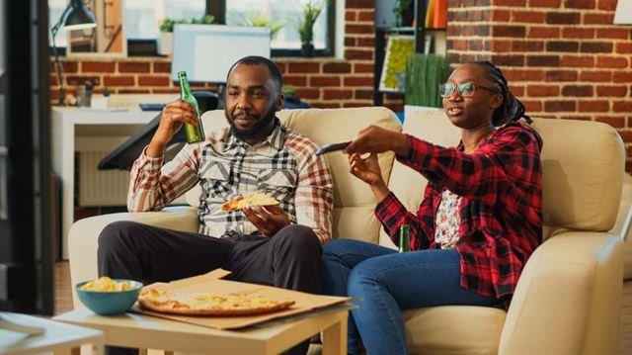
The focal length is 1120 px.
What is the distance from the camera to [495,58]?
511cm

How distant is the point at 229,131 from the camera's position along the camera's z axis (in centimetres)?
360

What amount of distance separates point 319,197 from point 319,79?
366cm

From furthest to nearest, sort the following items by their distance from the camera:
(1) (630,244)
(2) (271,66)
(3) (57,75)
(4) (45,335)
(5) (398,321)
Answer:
(3) (57,75) → (1) (630,244) → (2) (271,66) → (5) (398,321) → (4) (45,335)

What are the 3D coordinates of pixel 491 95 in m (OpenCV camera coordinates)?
(0.50, -0.23, 3.18)

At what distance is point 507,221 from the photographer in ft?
10.1

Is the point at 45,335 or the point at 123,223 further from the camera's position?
the point at 123,223

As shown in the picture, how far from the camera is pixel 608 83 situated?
5.41 metres

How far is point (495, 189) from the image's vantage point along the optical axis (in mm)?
2986

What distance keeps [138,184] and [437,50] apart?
293 cm

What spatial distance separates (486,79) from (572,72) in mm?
2268

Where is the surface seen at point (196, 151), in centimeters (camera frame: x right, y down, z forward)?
(-39, -8, 358)

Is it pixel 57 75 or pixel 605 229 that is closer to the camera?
pixel 605 229

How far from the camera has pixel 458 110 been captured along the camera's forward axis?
10.4 feet

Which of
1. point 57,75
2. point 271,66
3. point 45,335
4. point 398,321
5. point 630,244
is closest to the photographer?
point 45,335

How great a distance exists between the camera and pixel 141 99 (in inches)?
252

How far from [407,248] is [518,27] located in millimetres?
2187

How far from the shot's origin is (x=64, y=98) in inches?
242

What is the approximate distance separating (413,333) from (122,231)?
848mm

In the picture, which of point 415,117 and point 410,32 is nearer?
point 415,117

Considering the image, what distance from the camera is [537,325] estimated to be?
9.20 ft

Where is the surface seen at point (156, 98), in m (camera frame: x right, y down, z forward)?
(-0.92, -0.45, 6.42)

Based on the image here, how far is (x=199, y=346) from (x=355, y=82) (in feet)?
15.8
